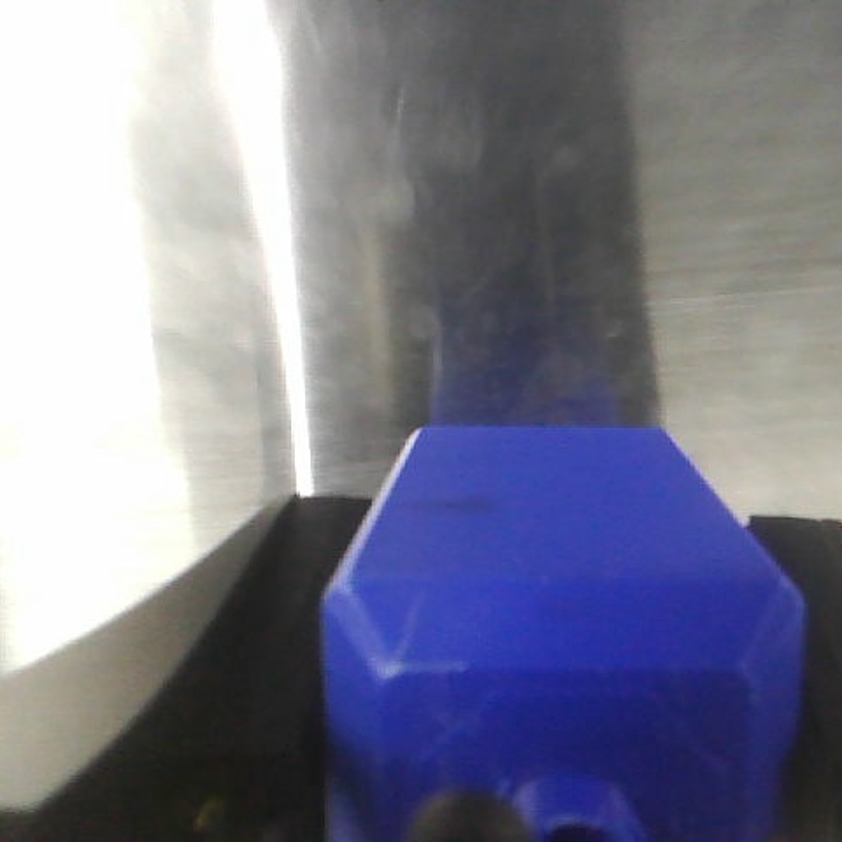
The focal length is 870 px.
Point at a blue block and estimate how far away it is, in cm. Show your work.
Pixel: (563, 639)
Edges: (323, 634), (802, 634)
Size in pixels = 802 - 323 = 479 px
True size ~ 4.2 cm
Depth = focal length * true size / size in pixels = 870 * 4.2 / 479 = 7.6 cm
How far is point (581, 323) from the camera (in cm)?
17.0
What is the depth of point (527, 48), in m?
0.160
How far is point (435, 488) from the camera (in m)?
0.099
